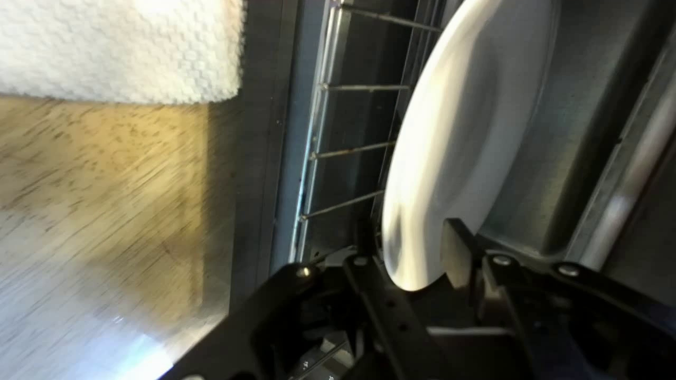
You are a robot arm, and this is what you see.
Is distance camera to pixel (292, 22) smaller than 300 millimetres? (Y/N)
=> Y
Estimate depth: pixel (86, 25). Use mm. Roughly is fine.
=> About 127 millimetres
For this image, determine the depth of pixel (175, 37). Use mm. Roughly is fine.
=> About 147 millimetres
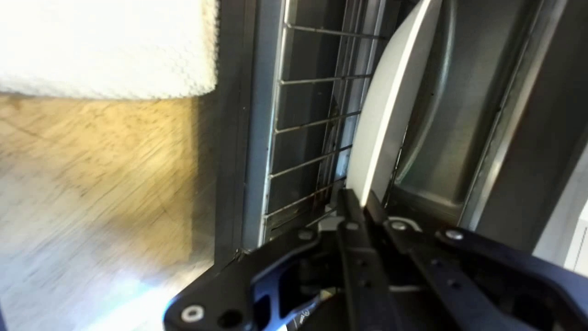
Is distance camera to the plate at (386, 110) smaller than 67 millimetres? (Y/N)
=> N
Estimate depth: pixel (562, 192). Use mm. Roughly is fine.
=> About 152 millimetres
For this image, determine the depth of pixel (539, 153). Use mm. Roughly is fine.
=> About 155 millimetres
